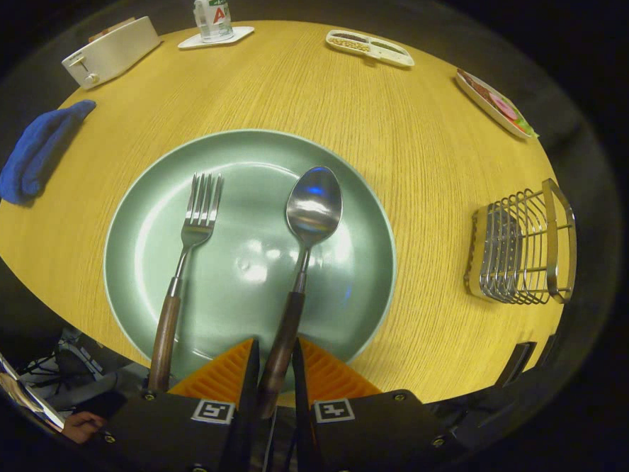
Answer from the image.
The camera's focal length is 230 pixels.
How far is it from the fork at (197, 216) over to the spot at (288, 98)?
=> 186 mm
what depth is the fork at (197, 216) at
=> 160 mm
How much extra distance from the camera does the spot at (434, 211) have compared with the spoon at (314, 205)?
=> 36 mm
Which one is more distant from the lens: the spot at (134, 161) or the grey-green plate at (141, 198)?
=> The spot at (134, 161)
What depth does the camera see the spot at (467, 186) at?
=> 221 mm
